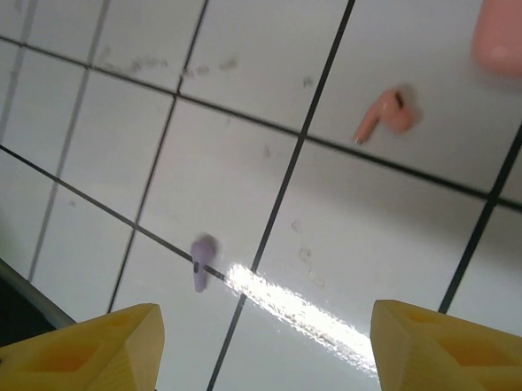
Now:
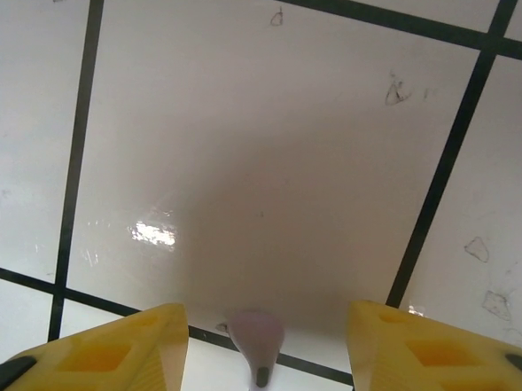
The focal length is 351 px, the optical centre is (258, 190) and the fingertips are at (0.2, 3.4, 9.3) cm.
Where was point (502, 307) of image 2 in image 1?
[307, 258]
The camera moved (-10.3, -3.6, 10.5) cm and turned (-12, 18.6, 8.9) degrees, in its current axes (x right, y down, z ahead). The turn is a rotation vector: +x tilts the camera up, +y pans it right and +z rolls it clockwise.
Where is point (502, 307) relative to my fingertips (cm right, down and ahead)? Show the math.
Same point in image 1: (307, 258)
Lens distortion: small
Corrected for the turn = (307, 258) rotated by (12, -18.6, -8.9) degrees = (196, 184)
Shift in x = 196 − 502 = -306 px
Pixels from centre = 196 − 258 = -62 px
Depth = (focal length × move right − pixels from centre × move ahead) ÷ shift = (351 × (-10.3) − (-62) × 10.5) ÷ (-306) = (-3615.3 − (-651)) ÷ (-306) = -2964.3 ÷ (-306) = 9.7 cm
Right of the camera = (x − centre x) × depth ÷ focal length = (502 − 258) × 9.7 ÷ 351 = 6.7 cm
Down from the camera = (y − centre y) × depth ÷ focal length = (307 − 190) × 9.7 ÷ 351 = 3.2 cm
From the fingertips = (right, down, depth) − fingertips = (6.7, 3.2, 9.7) − (0.2, 3.4, 9.3) = (6.5, -0.2, 0.4) cm
Between the fingers? no
